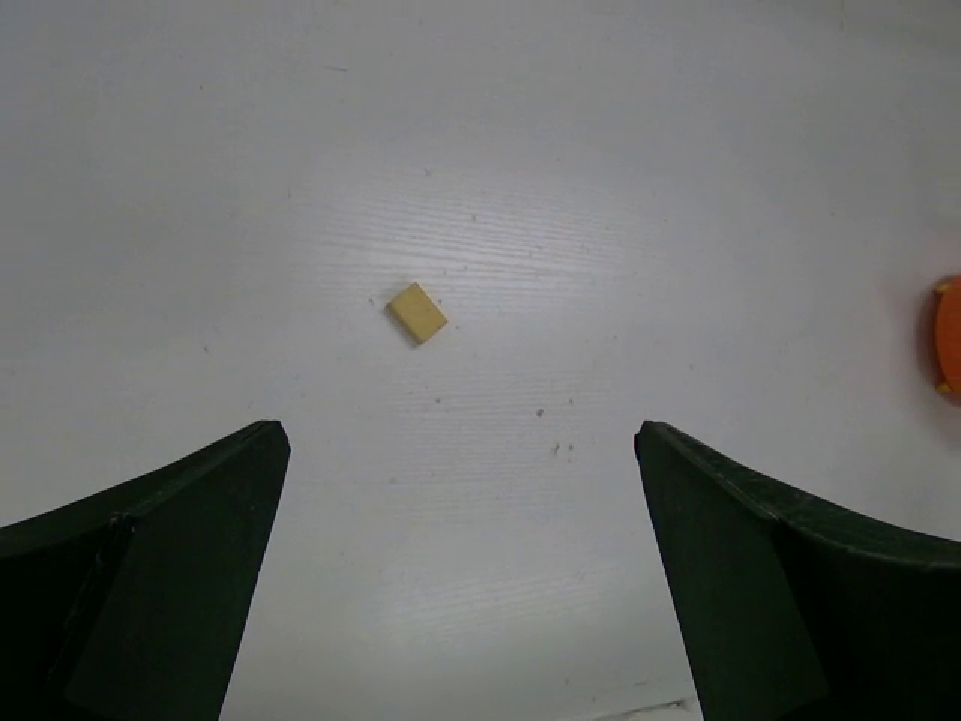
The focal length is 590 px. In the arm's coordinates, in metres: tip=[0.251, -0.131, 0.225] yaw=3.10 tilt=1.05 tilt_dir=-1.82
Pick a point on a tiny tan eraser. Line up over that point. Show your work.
Tiny tan eraser: pixel (412, 307)
Going straight down, the gripper lands at: (355, 438)
Gap right in the image: about 0.031 m
Gap up in the image: about 0.079 m
Image right, in the arm's axes = (cos(yaw), sin(yaw)) = (cos(3.10), sin(3.10)) = (-0.999, 0.042)
Image up, in the arm's axes = (-sin(yaw), cos(yaw)) = (-0.042, -0.999)
Move = gap right * image right + gap up * image up = 0.031 * (-0.999, 0.042) + 0.079 * (-0.042, -0.999) = (-0.034, -0.078) m
Goal = tip + move = (0.251, -0.131) + (-0.034, -0.078) = (0.217, -0.209) m
Length of the move = sqrt((-0.034)^2 + (-0.078)^2) = 0.085 m
Lined up to begin with (within 0.02 m)? 0.085 >= 0.02, so no
